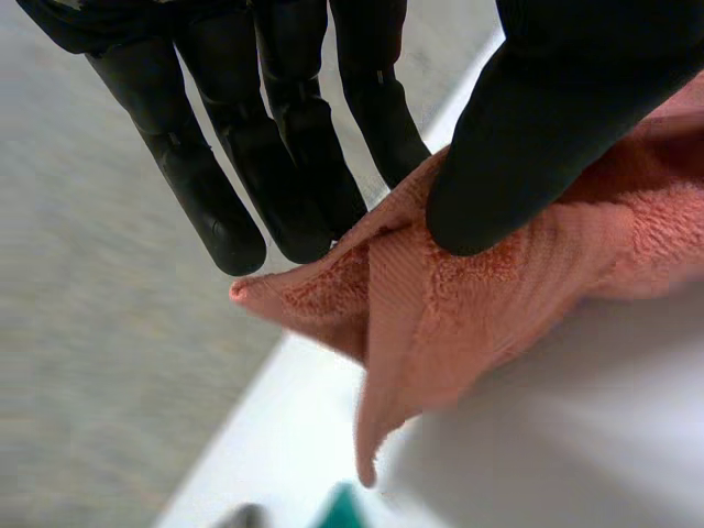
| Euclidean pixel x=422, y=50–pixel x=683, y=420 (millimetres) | 603 |
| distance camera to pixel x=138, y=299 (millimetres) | 497 |
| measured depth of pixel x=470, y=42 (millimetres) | 673 |
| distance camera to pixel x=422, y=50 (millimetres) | 638 |
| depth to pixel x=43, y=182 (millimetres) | 451 |
